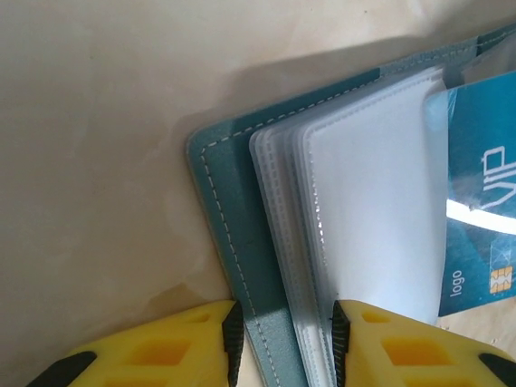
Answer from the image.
**Question:** If the blue card at <507, 228> were nudged toward the picture's centre line, which way would it travel, right or left?
**Answer:** left

**Question:** Would the right arm have the shorter reach to the blue card at <507, 228>, if arms stood at the photo's left and right edges?
**Answer:** yes

